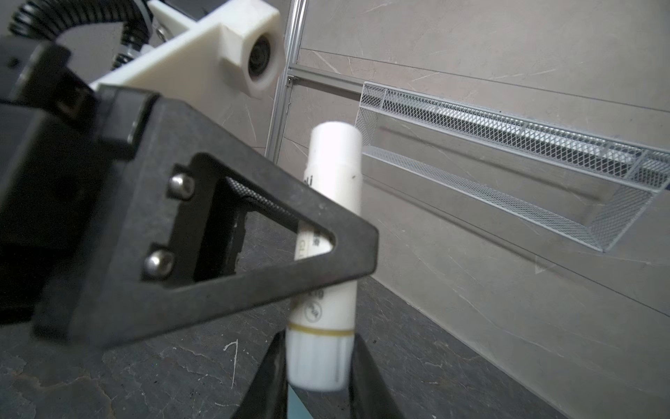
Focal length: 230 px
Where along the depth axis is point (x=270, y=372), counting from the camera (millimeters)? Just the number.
71
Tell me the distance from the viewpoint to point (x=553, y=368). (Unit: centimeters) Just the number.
45.4
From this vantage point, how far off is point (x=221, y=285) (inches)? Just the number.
2.6
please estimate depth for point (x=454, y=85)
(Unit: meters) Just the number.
0.492
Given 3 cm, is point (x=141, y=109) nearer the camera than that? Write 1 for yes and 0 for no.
0
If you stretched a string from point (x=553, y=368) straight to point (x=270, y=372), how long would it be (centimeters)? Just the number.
65.1
